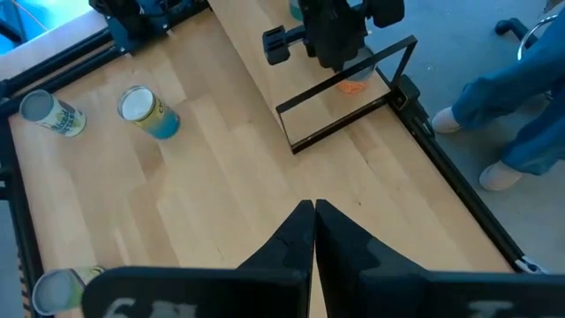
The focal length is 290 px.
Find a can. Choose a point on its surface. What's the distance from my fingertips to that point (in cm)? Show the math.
Where the fingertips would meet: at (311, 211), depth ≈ 11.0 cm
Can: at (142, 109), depth ≈ 48.8 cm
Ahead = object depth − fingertip depth = 48.8 − 11.0 = 37.8 cm
Right of the fingertips ≈ -25.5 cm
Down from the fingertips ≈ -10.9 cm
Distance = √(ahead² + right² + down²) = √(37.8² + (-25.5)² + (-10.9)²) = 46.9 cm
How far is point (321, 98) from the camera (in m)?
0.506
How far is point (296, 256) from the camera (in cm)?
6.3
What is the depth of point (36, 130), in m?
0.625
